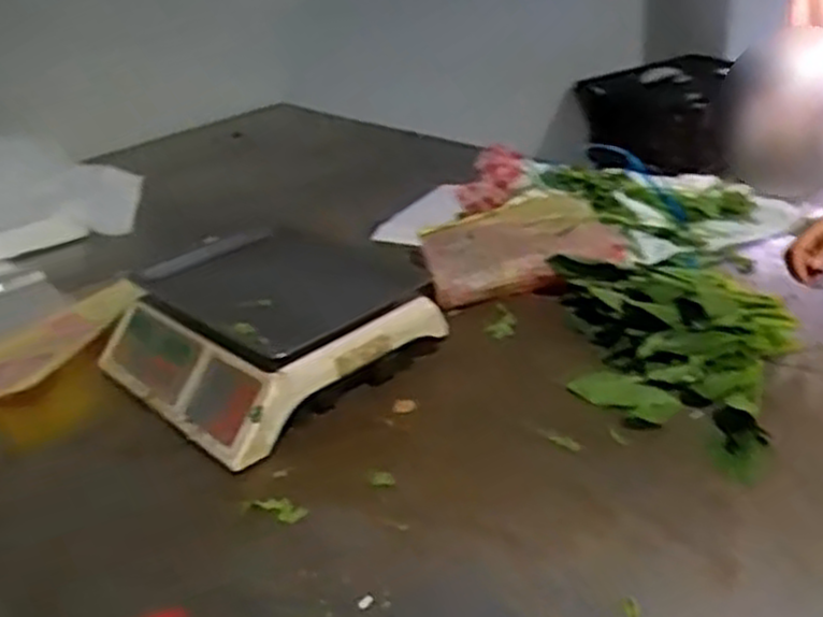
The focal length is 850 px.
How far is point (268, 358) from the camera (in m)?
1.056
